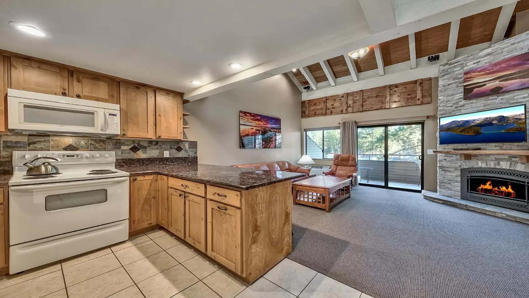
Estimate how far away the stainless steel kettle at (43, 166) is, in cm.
213.5
